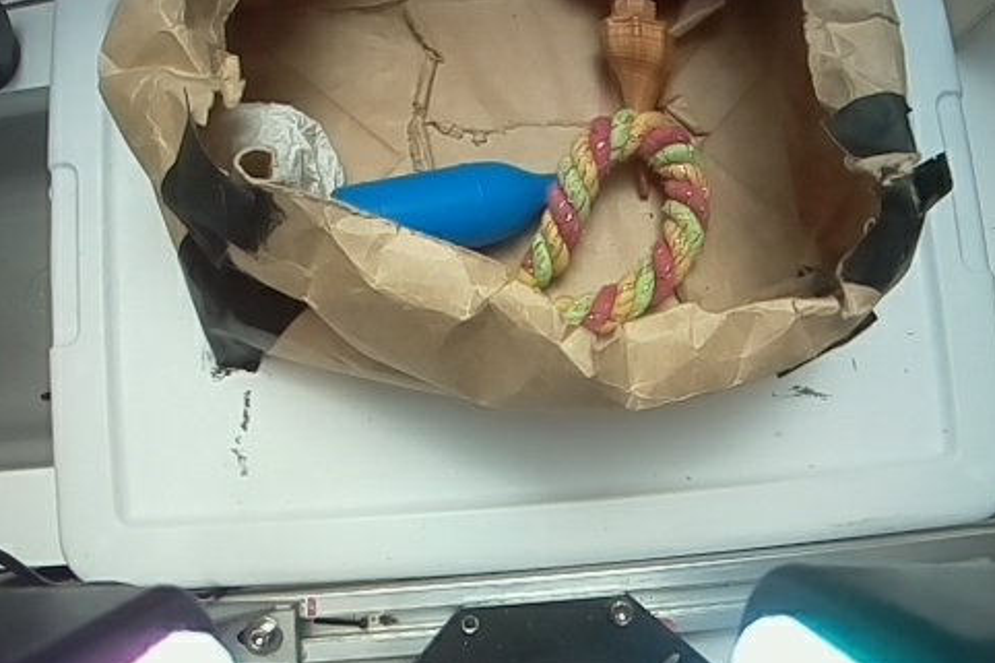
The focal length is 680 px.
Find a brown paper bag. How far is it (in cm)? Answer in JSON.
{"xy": [430, 308], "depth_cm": 18.5}
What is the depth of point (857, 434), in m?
0.28
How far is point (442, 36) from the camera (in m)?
0.30
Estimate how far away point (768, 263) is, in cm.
28.7
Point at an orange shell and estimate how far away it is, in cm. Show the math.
Location: (636, 58)
Endpoints: (608, 59), (672, 36)
Apparent size = √((672 − 608)² + (59 − 36)²) = 68 px
Physical size ≈ 2.7 cm
Distance = focal length × physical size ÷ apparent size = 680 × 2.7 ÷ 68 = 27.0 cm
